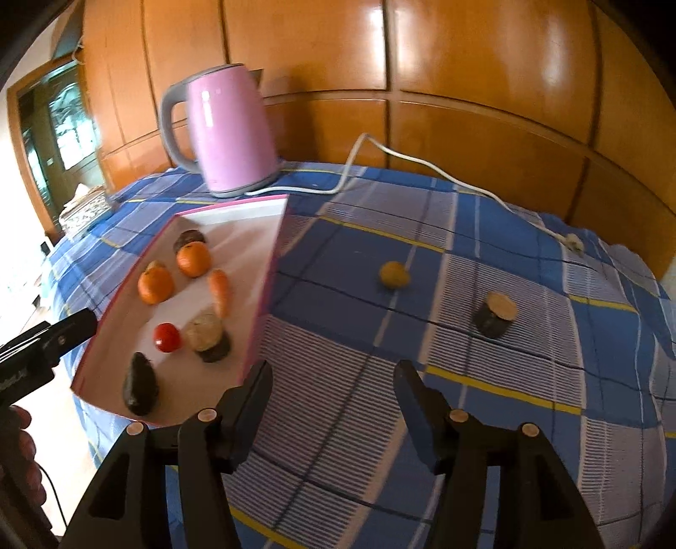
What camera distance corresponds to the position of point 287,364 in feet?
0.617

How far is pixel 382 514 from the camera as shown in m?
0.110

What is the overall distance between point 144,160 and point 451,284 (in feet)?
3.704

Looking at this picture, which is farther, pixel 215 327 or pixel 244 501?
pixel 215 327

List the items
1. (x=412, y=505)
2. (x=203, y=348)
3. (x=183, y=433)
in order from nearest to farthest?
(x=183, y=433) → (x=412, y=505) → (x=203, y=348)

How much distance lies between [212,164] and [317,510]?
47.2cm

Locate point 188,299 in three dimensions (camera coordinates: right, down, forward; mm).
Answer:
(-147, 4, 237)

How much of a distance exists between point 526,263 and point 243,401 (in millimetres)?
334

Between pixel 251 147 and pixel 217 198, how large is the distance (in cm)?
11.3

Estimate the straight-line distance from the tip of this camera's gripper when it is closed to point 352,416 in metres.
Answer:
0.054

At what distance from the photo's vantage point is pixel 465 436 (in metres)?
0.063

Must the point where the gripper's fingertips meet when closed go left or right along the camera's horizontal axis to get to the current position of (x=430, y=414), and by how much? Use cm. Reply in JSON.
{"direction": "right", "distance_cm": 3.1}

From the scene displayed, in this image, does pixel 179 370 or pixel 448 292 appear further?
pixel 448 292

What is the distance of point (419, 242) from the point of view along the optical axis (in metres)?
0.289

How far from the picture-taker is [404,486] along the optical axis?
0.398ft

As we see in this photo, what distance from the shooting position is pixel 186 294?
242mm

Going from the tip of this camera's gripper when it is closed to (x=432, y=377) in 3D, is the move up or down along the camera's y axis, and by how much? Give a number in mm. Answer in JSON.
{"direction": "down", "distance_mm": 25}

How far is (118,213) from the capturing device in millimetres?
503

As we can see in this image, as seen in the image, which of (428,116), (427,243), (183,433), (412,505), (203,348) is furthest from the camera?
(428,116)

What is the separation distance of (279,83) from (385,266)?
0.474 meters

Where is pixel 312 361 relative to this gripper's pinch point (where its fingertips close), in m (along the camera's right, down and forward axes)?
(-0.016, 0.013, 0.061)

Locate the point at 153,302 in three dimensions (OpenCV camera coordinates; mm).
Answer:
(-188, 8, 226)

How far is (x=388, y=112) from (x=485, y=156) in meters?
0.189

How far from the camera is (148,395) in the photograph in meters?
0.140

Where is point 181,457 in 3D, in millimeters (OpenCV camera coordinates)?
(-41, 45, 52)

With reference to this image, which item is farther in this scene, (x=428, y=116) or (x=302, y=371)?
(x=428, y=116)

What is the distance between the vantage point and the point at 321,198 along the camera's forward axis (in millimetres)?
367
